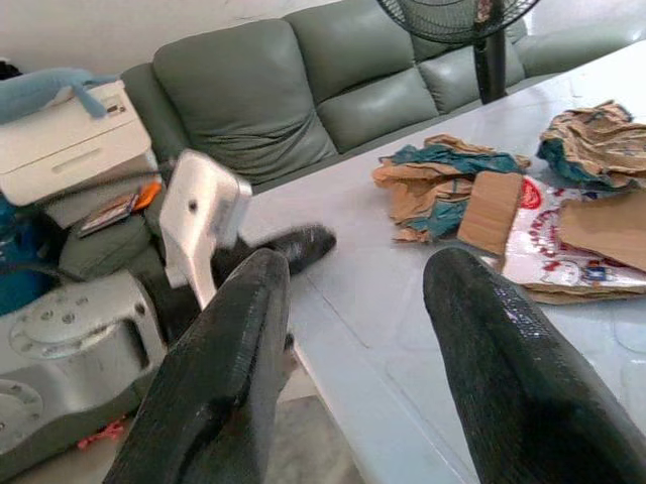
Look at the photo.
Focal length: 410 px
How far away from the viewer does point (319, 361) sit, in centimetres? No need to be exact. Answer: It's 23 cm away.
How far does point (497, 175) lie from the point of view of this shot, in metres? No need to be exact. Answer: 0.31 m.
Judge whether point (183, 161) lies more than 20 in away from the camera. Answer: no
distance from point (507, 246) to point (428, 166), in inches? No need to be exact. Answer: About 5 in apart.
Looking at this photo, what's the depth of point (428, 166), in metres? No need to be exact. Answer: The camera is 0.36 m from point (428, 166).
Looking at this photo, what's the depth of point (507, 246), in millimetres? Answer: I'd estimate 259 mm.
